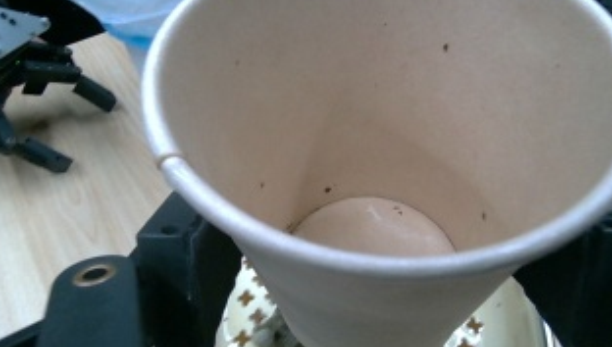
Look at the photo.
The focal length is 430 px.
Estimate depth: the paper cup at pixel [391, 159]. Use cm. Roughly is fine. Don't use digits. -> Fourteen centimetres
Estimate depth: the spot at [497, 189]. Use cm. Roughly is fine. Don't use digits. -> Ten centimetres
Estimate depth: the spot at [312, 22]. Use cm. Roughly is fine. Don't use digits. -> Nine centimetres
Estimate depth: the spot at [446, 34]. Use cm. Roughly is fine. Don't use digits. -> Nine centimetres
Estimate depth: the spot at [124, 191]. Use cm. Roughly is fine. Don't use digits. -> Thirty-nine centimetres
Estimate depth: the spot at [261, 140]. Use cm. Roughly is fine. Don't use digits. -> Ten centimetres
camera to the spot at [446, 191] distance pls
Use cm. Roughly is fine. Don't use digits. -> Thirteen centimetres
